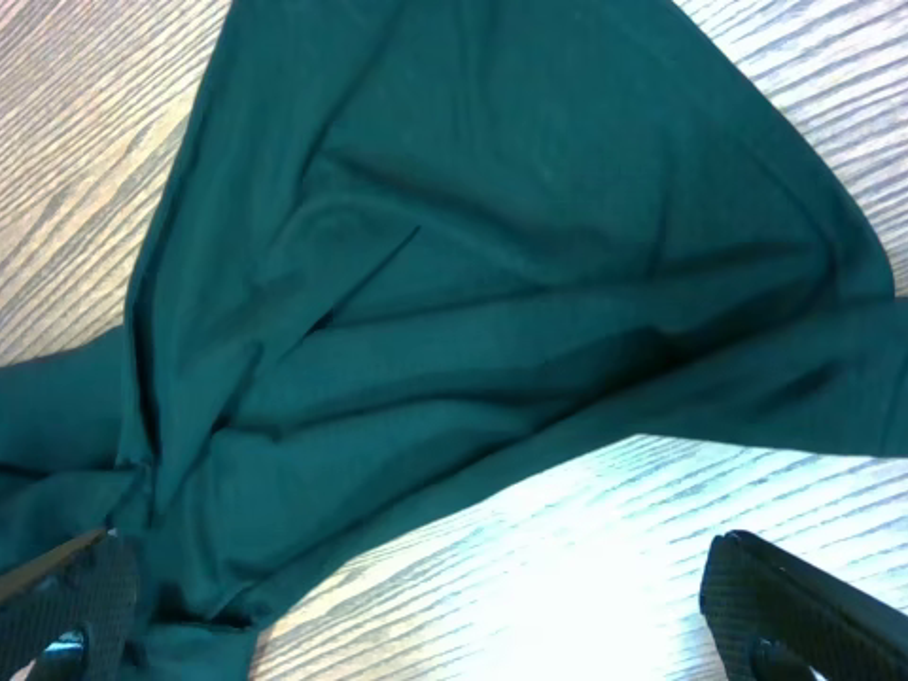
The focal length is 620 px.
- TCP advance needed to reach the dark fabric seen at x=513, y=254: 0.215 m
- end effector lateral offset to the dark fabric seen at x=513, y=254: Right: 0.045 m
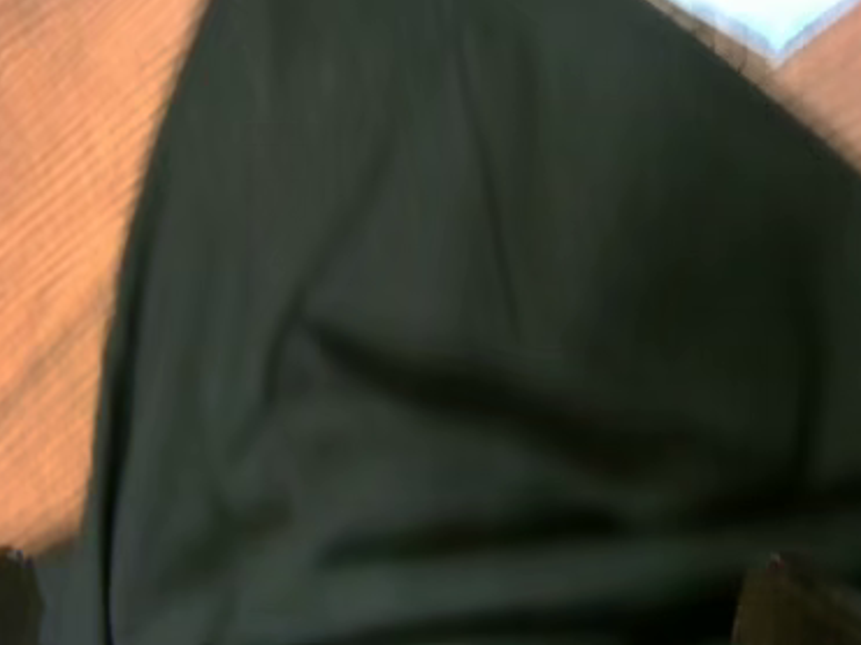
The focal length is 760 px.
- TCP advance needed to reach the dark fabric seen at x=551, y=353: 0.153 m
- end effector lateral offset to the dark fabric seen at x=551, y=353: Right: 0.054 m
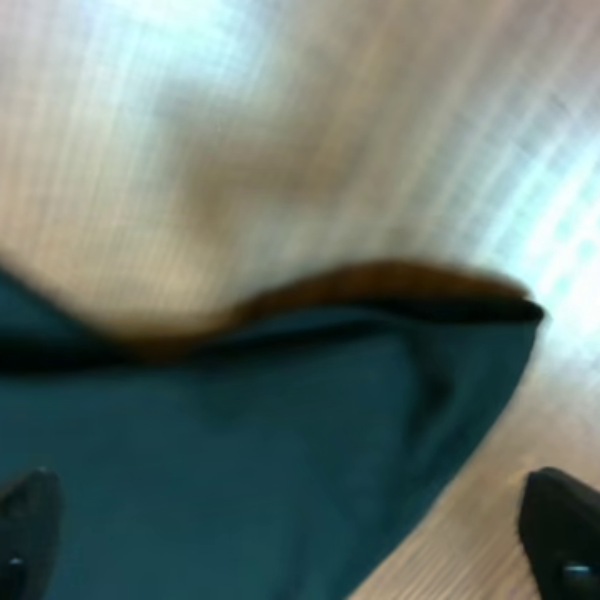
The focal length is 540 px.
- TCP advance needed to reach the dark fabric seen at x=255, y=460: 0.089 m
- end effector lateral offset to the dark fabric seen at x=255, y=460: Left: 0.013 m
